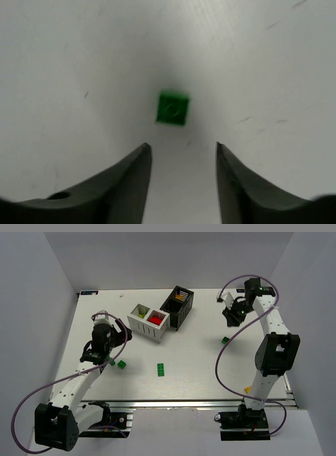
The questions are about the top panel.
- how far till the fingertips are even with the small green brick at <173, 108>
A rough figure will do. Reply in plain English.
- Looking down the gripper's axis, the fingertips are behind the small green brick at <173, 108> by 10 cm.
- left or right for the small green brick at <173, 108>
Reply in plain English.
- To center on the small green brick at <173, 108>, the arm must translate left.
